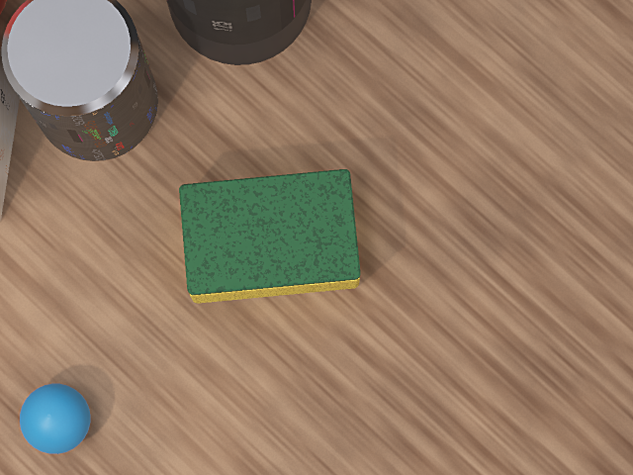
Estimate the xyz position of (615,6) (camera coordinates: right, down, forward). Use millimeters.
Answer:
(183, -141, 957)

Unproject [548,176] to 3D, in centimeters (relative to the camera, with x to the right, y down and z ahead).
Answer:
(13.9, -3.6, 93.6)

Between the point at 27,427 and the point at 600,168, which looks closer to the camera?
the point at 27,427

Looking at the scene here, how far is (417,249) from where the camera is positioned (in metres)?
0.928

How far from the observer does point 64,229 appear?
93.1cm

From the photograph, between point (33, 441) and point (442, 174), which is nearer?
point (33, 441)

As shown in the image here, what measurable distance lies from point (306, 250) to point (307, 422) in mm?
101

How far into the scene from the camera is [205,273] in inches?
34.94

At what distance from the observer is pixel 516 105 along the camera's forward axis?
945 millimetres

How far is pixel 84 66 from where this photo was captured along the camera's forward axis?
83.6cm

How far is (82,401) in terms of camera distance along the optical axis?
885mm

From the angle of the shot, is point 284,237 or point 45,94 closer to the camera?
point 45,94

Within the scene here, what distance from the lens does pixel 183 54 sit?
951 millimetres

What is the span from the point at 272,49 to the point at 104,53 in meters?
0.133

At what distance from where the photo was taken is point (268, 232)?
89.2cm

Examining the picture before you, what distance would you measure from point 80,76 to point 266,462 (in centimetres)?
24.7

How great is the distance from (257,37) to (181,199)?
104 mm
